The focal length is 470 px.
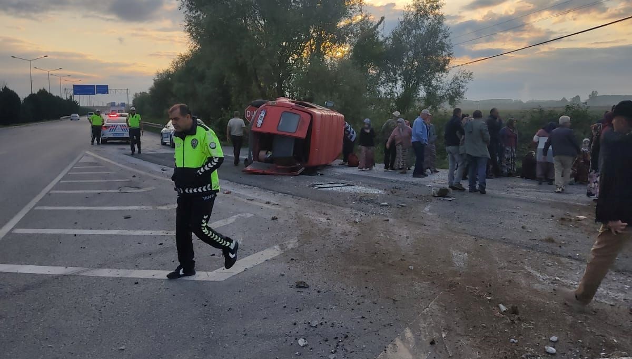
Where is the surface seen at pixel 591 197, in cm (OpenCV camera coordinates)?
(584, 37, 996)

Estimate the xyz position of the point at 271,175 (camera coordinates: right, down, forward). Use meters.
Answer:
(-1.27, -0.13, 13.41)

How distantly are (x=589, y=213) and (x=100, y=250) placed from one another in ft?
26.2

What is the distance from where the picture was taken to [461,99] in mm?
38156

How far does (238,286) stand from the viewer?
4.78 metres

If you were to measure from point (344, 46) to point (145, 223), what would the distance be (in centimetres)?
2410

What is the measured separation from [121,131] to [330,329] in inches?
955

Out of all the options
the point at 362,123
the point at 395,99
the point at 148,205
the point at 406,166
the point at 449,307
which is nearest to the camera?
the point at 449,307

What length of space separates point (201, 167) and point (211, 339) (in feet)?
5.92

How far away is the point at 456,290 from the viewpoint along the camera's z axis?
4629 mm

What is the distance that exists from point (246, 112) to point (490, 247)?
10596 mm

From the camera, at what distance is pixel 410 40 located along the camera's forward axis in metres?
37.6

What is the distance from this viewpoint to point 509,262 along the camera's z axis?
5.52 m

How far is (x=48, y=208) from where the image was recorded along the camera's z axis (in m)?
8.76

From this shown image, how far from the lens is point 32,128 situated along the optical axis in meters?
44.5

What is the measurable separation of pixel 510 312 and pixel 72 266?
4.67 metres

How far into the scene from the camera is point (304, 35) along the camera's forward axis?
2767 centimetres

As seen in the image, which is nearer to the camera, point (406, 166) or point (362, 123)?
point (406, 166)

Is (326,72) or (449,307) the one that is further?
(326,72)

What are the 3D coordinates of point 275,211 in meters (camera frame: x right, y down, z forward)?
(-0.74, 0.58, 8.47)

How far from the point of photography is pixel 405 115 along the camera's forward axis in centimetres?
3525

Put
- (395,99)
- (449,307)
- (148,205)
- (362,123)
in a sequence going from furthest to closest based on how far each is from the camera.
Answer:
1. (395,99)
2. (362,123)
3. (148,205)
4. (449,307)

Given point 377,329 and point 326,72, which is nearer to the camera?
point 377,329
